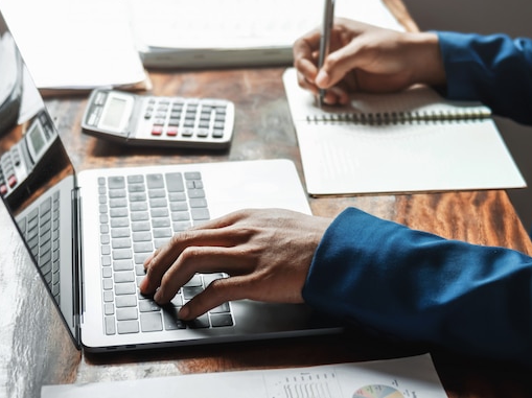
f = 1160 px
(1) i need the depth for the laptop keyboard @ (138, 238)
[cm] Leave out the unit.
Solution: 114.1
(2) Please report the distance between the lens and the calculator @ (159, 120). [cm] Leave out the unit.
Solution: 129.2
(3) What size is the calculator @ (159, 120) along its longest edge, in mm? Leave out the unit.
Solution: 167
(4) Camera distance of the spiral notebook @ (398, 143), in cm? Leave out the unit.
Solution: 130.1
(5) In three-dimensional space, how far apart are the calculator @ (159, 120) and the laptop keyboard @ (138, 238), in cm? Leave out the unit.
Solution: 19.5
